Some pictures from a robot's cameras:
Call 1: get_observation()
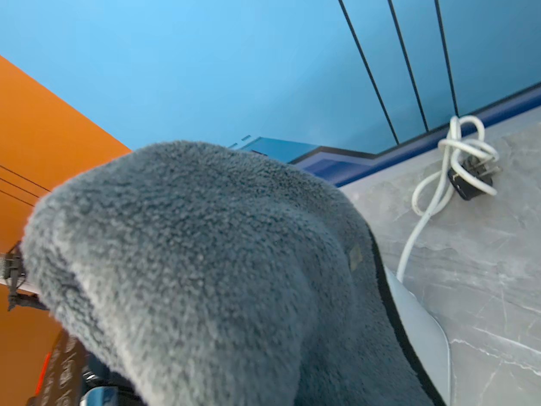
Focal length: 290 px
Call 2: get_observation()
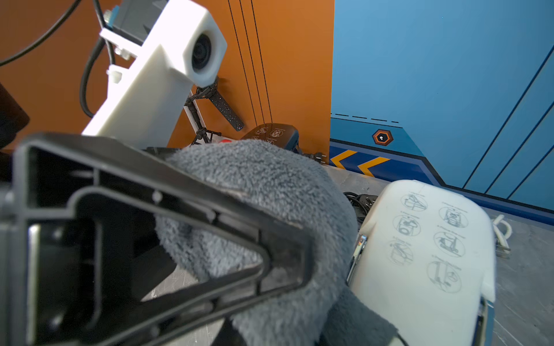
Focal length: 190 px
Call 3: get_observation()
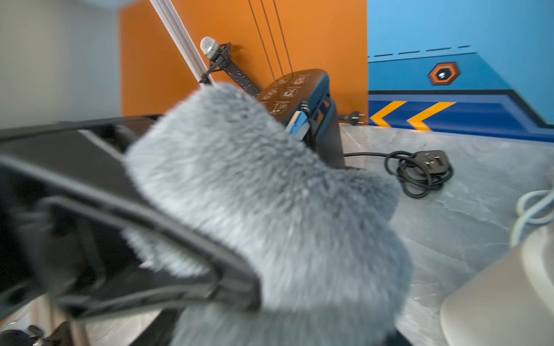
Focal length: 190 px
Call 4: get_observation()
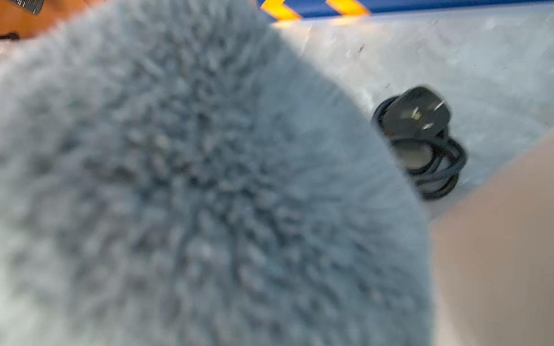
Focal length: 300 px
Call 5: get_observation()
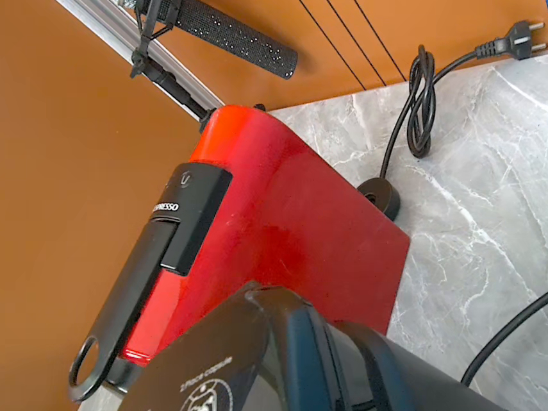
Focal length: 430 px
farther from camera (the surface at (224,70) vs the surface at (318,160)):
the surface at (224,70)
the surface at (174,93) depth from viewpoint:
66.3 cm
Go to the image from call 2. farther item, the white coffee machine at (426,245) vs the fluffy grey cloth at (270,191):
the white coffee machine
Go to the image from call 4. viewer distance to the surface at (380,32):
37.6 cm
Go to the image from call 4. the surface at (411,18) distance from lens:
37.7 cm
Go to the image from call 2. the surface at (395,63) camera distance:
39.6 cm
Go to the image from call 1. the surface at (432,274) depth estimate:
35.1 cm
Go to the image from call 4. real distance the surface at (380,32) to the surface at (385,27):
0.8 cm
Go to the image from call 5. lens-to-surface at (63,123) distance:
76.2 cm
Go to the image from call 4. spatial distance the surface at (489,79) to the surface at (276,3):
25.0 cm
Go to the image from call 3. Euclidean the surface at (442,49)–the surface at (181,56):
78.2 cm
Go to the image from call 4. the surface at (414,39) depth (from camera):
36.5 cm
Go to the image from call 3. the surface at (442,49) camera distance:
35.4 cm
